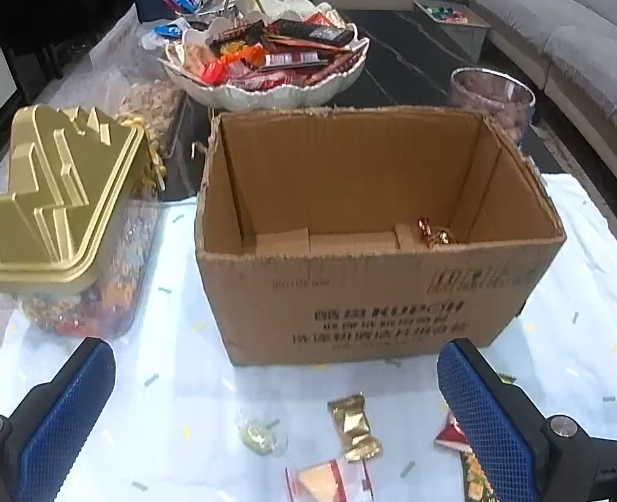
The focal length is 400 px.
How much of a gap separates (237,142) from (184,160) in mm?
225

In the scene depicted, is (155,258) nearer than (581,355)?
No

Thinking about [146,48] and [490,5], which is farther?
[490,5]

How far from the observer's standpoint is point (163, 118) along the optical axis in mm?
550

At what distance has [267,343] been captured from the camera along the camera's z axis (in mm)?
293

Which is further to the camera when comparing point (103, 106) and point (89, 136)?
point (103, 106)

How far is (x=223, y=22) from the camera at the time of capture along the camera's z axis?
0.564m

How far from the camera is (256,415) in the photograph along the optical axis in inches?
11.95

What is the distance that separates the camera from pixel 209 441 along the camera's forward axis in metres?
0.287

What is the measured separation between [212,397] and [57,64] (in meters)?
2.096

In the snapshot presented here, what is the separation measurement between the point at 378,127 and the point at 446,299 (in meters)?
0.151

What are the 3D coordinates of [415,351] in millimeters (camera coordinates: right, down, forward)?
(90, 85, 325)

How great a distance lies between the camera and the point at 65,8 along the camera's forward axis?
4.557 feet

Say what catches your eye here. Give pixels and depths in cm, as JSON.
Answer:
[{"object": "green packet", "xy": [483, 501], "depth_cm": 24.2}, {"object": "two-tier snack bowl", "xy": [265, 64], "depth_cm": 45.2}, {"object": "gold-lidded candy jar", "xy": [65, 202], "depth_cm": 28.4}, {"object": "open cardboard box", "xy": [373, 307], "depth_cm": 25.8}]

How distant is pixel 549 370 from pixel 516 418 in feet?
1.016

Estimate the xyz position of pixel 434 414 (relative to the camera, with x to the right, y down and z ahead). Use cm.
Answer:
(10.4, 13.4, 30.1)

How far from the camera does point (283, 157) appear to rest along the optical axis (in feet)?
1.105

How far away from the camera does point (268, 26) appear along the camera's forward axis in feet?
1.755
